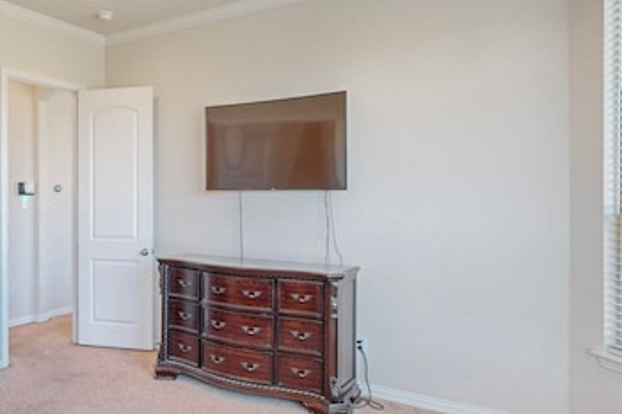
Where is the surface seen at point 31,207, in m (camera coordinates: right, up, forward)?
(-2.99, 0.00, 4.88)

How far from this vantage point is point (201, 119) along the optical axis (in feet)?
13.2

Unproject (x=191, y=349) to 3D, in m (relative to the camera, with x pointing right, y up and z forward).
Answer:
(-0.87, -1.01, 3.44)

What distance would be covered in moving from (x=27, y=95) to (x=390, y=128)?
151 inches

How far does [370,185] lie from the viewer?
136 inches

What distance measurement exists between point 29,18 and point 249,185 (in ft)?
7.57

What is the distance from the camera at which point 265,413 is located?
3082mm

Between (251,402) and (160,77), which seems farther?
(160,77)

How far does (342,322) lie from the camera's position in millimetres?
3131

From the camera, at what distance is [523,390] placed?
3.12 metres

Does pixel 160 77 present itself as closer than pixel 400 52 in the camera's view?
No

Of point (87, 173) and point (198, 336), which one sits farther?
point (87, 173)

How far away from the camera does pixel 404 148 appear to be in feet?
11.1

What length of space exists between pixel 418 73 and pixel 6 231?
321 cm

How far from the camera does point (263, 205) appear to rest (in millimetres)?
3788

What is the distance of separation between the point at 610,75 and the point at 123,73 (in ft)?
12.0

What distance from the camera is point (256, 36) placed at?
150 inches

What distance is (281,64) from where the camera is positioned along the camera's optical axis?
372 cm

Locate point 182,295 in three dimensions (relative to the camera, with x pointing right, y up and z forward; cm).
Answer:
(-95, -64, 348)

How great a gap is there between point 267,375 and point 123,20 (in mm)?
3094

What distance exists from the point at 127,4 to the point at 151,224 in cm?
178
